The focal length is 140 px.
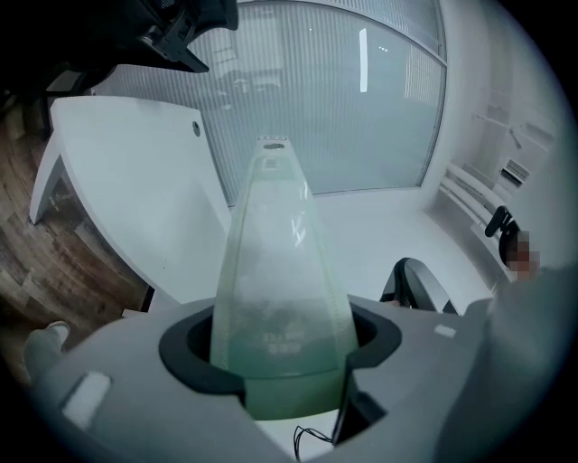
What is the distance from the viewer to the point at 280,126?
0.547 m

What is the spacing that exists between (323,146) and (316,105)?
210 millimetres

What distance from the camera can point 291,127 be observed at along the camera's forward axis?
0.556 m

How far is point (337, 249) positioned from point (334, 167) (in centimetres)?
50.1

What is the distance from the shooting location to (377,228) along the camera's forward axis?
94.7 cm

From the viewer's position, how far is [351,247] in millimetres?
844

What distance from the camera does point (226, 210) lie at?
75.2 centimetres

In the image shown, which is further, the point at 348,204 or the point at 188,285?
the point at 348,204

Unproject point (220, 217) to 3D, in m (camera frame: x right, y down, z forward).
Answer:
(-0.350, -0.059, 0.665)

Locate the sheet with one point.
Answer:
[278, 270]

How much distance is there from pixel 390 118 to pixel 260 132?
0.734 meters

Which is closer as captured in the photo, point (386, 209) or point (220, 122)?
point (220, 122)

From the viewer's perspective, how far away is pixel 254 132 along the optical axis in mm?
550

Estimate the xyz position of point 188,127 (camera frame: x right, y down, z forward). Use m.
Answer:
(-0.347, -0.352, 0.345)

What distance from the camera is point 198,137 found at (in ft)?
1.375

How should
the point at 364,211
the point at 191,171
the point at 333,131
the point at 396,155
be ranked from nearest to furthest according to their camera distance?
the point at 191,171 → the point at 333,131 → the point at 396,155 → the point at 364,211

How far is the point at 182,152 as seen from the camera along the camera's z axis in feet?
1.099

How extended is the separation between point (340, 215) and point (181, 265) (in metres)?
0.976
